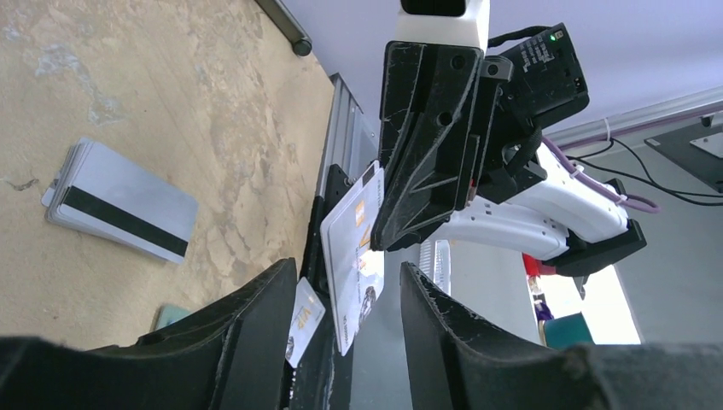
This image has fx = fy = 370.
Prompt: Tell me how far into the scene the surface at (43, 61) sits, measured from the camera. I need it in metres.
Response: 0.231 m.

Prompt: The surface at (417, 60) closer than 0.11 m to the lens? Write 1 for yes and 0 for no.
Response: 0

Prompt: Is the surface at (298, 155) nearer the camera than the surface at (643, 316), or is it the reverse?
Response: The surface at (298, 155).

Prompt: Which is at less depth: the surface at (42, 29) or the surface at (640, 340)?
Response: The surface at (42, 29).

